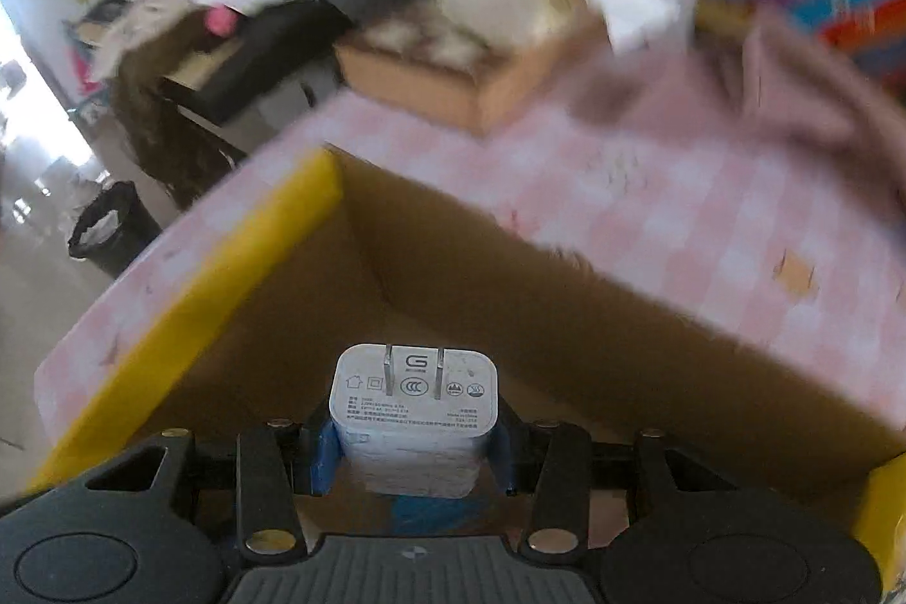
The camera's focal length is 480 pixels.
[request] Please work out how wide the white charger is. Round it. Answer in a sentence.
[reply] Side to side, the width of the white charger is about 4 cm.
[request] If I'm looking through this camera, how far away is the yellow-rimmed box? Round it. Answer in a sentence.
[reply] Along the camera's viewing axis, the yellow-rimmed box is 15 cm out.
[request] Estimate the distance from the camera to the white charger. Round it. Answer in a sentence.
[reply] Measured from the camera, the white charger is 11 cm away.
